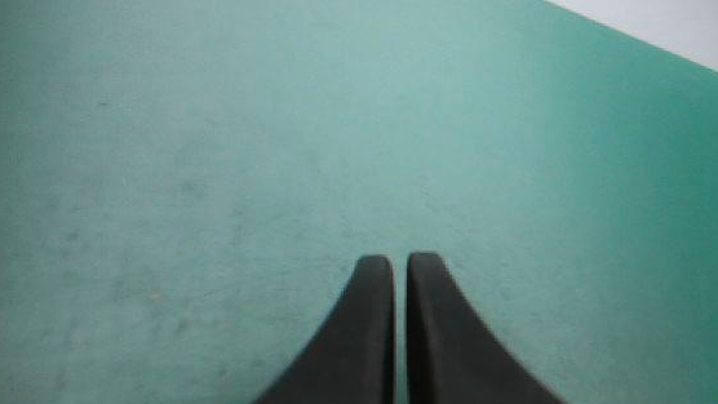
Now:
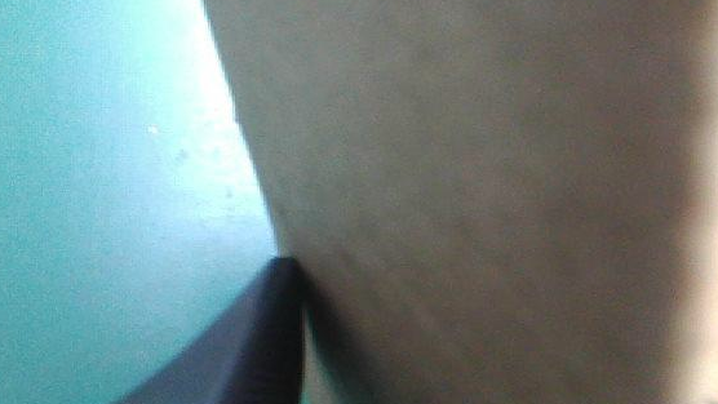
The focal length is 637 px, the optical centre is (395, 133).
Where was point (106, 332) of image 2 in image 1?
out of view
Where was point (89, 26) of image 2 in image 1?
[114, 181]
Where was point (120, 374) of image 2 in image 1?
out of view
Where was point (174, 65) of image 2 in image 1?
[192, 228]
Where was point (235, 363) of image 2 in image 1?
on the gripper
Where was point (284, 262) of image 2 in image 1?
on the gripper
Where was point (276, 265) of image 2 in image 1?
on the gripper
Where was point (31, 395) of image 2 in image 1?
out of view
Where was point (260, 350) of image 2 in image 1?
on the gripper
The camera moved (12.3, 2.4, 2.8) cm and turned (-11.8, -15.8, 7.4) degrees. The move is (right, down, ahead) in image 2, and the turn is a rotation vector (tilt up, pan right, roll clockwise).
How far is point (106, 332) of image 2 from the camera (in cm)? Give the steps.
Same point in image 1: out of view, so can't triangulate
Depth ≈ 33.2 cm
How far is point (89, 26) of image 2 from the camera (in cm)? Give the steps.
Same point in image 1: (114, 181)
Lens distortion: small
With the camera's turn undone = (114, 181) rotated by (11.8, 15.8, -7.4) degrees = (305, 73)
Disparity in x = 305 - 89 = 216 px
Pixels from centre = 305 - 395 = -90 px
Depth = (focal length * move right - pixels from centre * move ahead) / disparity = (637 * 12.3 - (-90) * 2.8) / 216 = (7835.1 - (-252)) / 216 = 8087.1 / 216 = 37.4 cm
